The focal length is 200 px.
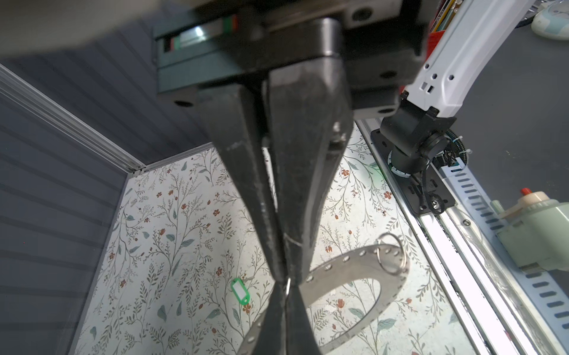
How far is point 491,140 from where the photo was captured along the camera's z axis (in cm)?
37.9

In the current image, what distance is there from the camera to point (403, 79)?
0.261ft

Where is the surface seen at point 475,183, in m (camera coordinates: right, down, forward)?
(0.336, 0.009, 0.350)

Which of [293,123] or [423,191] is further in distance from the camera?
[423,191]

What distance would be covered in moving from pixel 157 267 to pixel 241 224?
21.4cm

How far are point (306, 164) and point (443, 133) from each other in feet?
1.03

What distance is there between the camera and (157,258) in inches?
18.29

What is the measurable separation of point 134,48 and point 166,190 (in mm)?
329

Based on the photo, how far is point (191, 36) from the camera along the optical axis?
7.2 cm

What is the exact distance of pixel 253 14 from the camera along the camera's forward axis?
6.2 centimetres

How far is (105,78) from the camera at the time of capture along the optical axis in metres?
0.48

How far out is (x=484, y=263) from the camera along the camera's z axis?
295 millimetres

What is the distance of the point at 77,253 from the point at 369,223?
27.28 inches

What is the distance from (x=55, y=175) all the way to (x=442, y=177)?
0.88 metres

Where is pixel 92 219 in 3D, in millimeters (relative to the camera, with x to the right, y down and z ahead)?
(-528, 109, 548)

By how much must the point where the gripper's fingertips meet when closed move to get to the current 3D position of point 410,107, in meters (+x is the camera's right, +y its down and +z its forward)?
(0.180, -0.145, 0.191)

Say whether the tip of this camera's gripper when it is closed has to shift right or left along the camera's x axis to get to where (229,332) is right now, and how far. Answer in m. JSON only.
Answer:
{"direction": "left", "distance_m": 0.096}

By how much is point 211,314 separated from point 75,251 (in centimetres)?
40.6

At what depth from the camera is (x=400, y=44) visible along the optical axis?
0.06m

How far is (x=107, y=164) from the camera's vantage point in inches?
24.78

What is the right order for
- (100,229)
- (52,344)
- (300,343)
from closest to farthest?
(300,343) < (52,344) < (100,229)

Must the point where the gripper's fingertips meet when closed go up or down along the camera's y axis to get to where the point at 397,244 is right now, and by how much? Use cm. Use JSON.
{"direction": "down", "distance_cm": 5.5}

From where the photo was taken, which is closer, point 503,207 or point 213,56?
point 213,56

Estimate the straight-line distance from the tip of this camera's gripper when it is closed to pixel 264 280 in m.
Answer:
0.31

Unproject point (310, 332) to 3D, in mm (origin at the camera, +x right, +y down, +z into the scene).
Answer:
(8, 47, 65)

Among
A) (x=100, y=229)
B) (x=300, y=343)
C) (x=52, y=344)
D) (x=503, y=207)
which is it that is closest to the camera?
(x=300, y=343)

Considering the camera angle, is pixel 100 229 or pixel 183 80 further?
pixel 100 229
